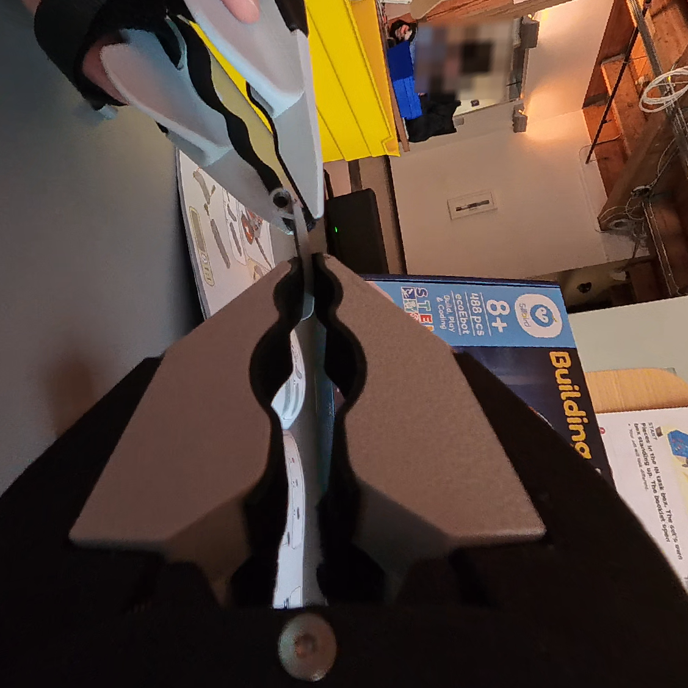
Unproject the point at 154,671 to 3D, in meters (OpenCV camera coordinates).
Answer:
(-0.019, 0.032, 0.050)

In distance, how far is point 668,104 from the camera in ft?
13.656

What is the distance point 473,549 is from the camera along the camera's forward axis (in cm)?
6.7

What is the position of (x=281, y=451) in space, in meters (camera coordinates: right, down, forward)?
(-0.010, 0.016, 0.079)

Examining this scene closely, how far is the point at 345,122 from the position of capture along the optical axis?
15.69 inches

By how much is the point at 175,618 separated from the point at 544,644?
0.038m

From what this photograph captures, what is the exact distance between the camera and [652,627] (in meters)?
0.060

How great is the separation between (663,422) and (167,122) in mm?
528

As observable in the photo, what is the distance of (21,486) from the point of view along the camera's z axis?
70mm

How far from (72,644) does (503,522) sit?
53 millimetres

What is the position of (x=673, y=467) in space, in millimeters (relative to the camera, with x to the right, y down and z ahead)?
(307, 112, 494)

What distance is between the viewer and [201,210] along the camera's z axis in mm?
271

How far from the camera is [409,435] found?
8.1cm

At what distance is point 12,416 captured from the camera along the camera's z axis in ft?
0.477

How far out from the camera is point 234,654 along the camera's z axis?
52 millimetres
